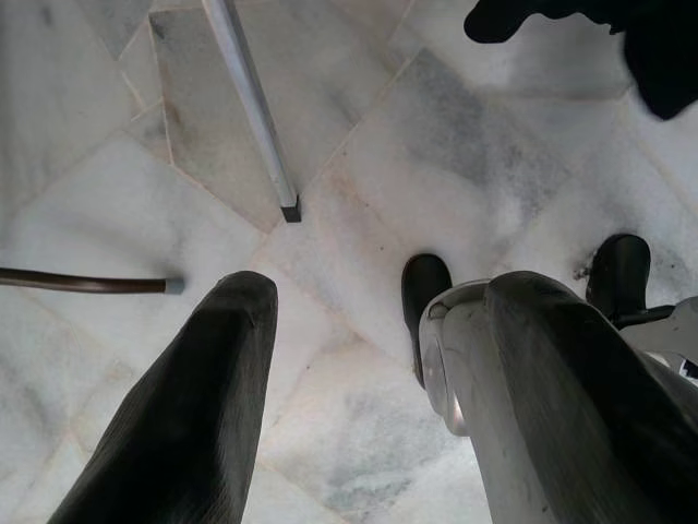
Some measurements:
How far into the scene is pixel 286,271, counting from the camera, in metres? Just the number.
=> 0.633
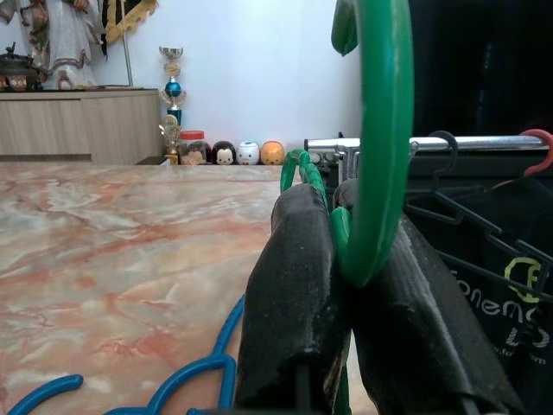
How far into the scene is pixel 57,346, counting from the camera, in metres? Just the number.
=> 0.254
